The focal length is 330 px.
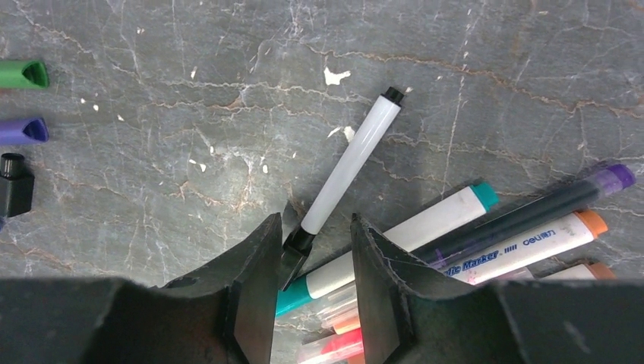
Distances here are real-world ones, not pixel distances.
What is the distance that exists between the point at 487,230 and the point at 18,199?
236 millimetres

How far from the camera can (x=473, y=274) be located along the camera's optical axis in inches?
5.51

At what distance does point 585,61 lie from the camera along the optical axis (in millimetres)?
121

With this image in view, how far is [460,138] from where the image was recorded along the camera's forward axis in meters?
0.136

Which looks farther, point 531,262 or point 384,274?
point 531,262

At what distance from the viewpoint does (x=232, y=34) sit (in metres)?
0.139

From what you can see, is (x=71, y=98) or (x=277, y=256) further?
(x=71, y=98)

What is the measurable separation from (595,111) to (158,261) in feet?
0.700

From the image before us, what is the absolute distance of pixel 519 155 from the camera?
134 mm

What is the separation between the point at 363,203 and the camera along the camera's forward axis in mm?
150

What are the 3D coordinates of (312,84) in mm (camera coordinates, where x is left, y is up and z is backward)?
(3, 42, -140)

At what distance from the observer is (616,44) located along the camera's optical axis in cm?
11.8

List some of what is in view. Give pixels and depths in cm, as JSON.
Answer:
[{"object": "white pen", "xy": [353, 155], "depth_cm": 13.9}]

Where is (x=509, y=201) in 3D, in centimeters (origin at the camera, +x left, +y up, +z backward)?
(-8.1, -0.8, -13.9)

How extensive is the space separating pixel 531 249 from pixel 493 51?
81mm

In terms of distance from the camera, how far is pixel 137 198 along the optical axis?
0.170m

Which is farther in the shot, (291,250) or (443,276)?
(291,250)

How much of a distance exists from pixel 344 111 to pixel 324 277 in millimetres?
78
